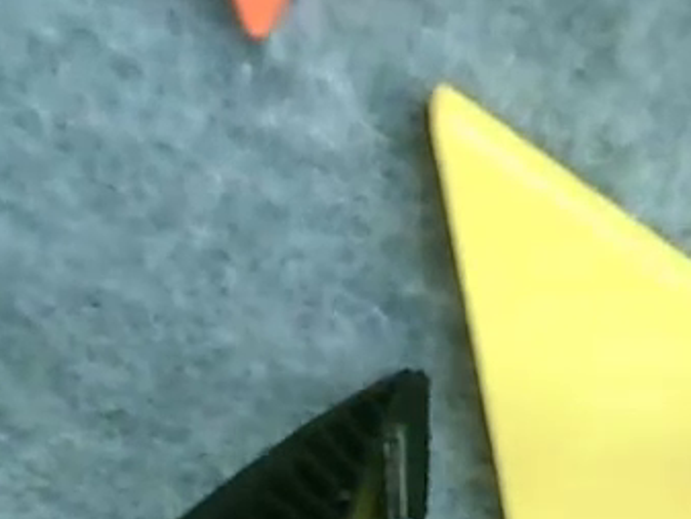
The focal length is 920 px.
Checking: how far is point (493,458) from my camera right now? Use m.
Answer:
around 0.121 m
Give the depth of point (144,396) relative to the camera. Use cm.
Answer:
around 12.5 cm
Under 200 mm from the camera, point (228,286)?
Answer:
yes
